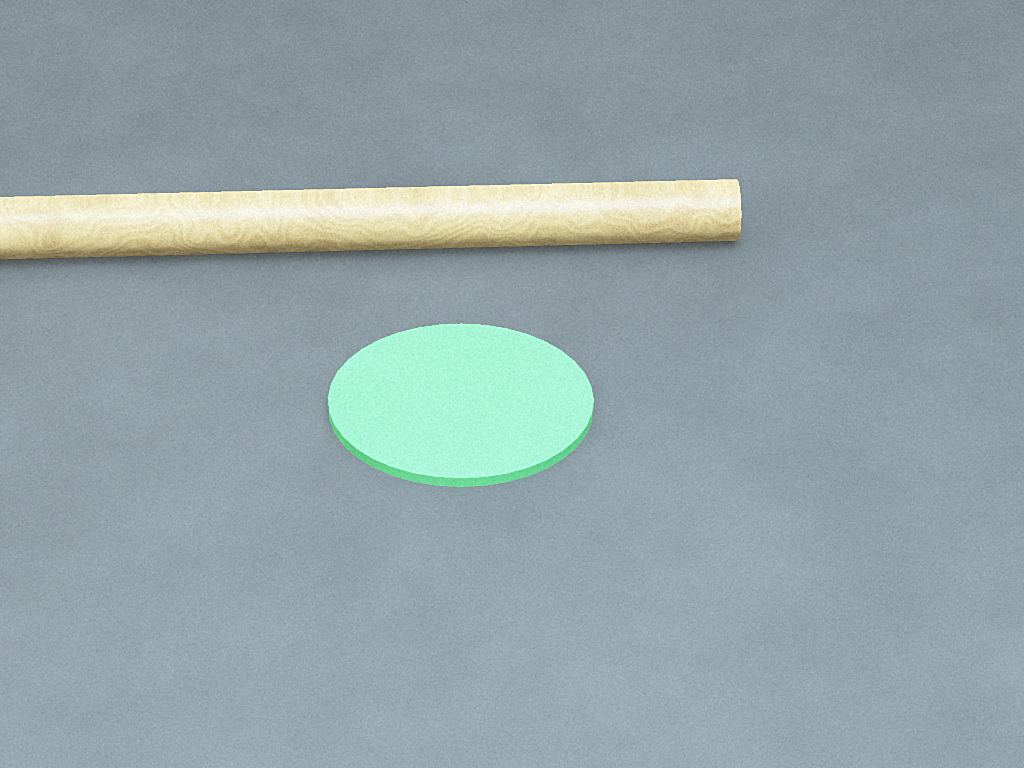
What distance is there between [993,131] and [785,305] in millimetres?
167

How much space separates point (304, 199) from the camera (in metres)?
1.33

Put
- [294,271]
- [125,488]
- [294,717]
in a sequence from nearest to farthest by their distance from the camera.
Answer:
[294,717] → [125,488] → [294,271]

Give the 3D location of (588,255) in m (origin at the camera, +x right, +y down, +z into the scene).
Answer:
(0.031, -0.052, 1.343)

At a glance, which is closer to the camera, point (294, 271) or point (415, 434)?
point (415, 434)

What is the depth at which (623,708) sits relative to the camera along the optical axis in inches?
43.96

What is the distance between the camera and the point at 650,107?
1.44 m

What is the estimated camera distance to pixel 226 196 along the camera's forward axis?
52.31 inches

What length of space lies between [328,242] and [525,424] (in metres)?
0.14

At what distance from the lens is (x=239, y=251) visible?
1333 mm

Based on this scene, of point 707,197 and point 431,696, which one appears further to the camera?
point 707,197

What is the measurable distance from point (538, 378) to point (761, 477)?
9.9 cm

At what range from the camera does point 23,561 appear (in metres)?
1.18

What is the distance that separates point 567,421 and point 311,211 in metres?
0.15

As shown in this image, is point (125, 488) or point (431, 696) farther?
point (125, 488)

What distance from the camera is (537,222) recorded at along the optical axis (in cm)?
133.1

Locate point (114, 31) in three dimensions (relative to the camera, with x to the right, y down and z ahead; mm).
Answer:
(-177, -157, 1488)

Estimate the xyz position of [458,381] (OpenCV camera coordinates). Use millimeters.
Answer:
(-20, -1, 1263)

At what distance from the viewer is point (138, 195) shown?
132.9cm

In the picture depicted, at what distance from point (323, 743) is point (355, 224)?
290 millimetres

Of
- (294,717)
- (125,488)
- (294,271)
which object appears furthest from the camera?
(294,271)

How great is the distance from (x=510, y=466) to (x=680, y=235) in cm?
16.4

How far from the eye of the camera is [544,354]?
1279mm
